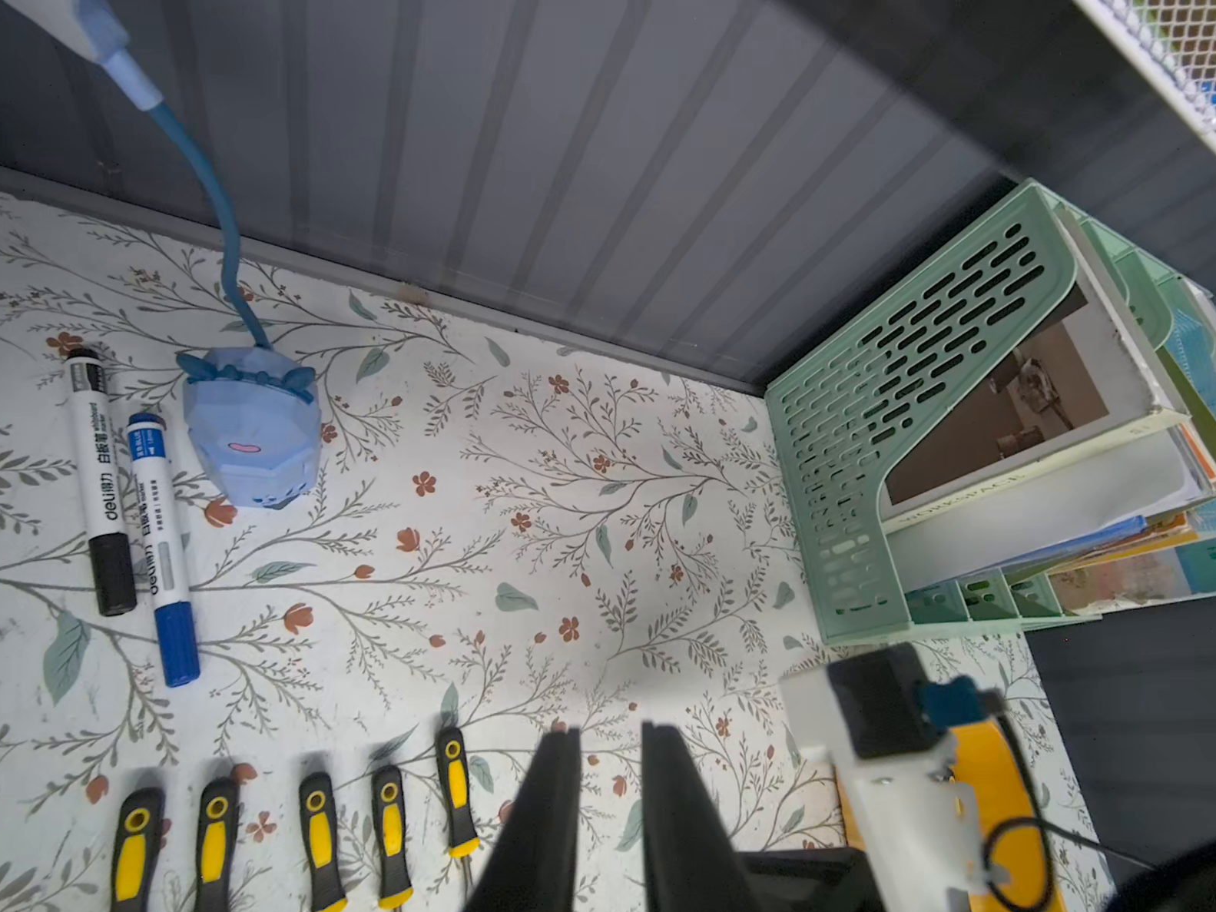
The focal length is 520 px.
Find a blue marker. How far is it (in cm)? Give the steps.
Position in the image: (146, 427)
Edges: (144, 413), (182, 684)
Span in pixels = √((182 − 144)² + (684 − 413)²) = 274 px
Real span ≈ 14.1 cm
Depth = focal length × real span ÷ span in pixels = 520 × 14.1 ÷ 274 = 26.8 cm
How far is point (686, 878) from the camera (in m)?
0.060
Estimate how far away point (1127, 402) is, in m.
0.300
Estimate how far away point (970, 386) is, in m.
0.377
